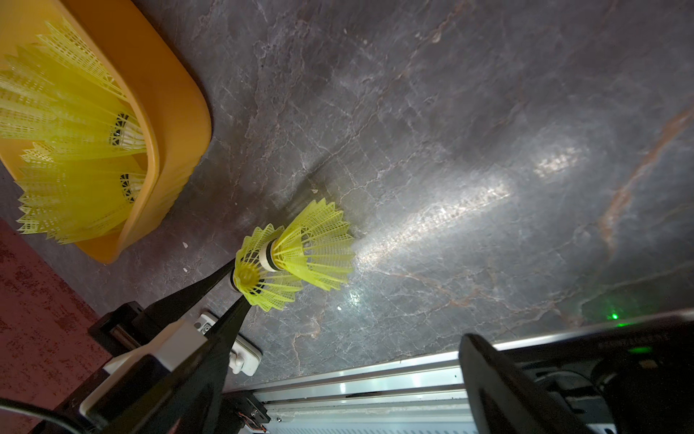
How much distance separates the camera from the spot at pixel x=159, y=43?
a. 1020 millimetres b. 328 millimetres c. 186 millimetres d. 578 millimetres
c
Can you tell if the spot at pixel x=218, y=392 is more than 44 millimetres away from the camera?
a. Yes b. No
a
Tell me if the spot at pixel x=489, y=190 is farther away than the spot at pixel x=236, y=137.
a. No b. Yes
a
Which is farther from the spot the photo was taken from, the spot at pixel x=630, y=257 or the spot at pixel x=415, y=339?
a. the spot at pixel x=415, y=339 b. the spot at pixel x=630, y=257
a
